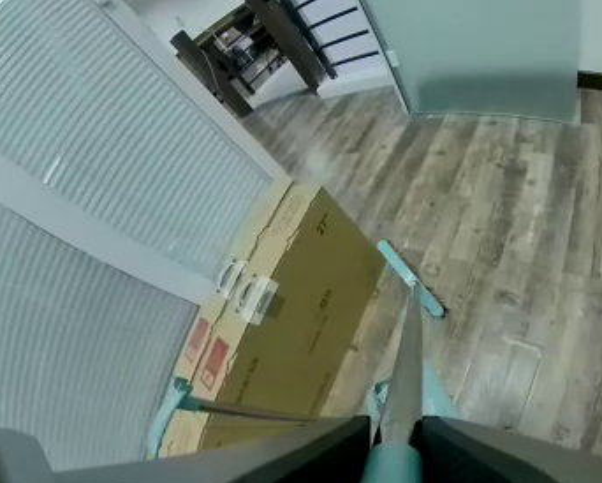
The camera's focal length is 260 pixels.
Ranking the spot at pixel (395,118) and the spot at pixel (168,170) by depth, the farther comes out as the spot at pixel (395,118).
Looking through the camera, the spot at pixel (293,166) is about 1934 mm away.
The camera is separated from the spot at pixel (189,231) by 831 mm.
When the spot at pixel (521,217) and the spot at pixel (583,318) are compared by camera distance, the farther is the spot at pixel (521,217).
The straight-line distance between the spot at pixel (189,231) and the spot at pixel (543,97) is 1480 mm.
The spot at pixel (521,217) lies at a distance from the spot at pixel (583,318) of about 421 mm.
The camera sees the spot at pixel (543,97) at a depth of 799 mm.
